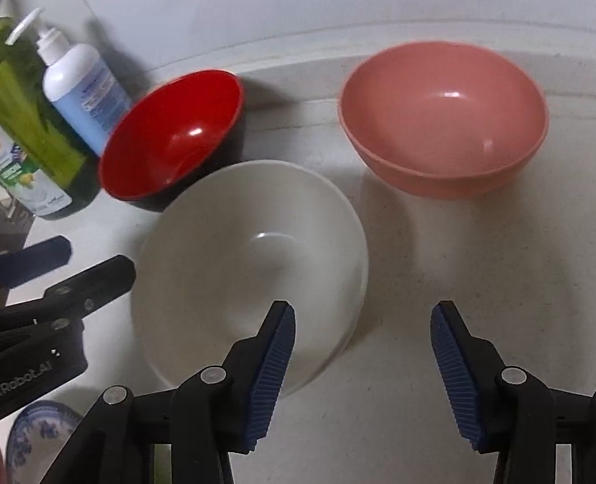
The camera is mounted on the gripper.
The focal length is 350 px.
(1) What depth would a depth sensor at the camera report for the surface at [549, 20]?
(1) 10 centimeters
(2) 16 centimeters
Solution: 2
(2) What distance separates the surface at [260, 363] from the camera?
(1) 4 centimeters
(2) 2 centimeters
(3) 19 centimeters
(4) 9 centimeters
Solution: 4
(3) Compute the depth of the surface at [197, 204] in camera coordinates.
(1) 11 centimeters
(2) 19 centimeters
Solution: 2
(4) Find the distance between the surface at [281, 402] and the camera.
(1) 33 centimeters
(2) 17 centimeters
Solution: 2
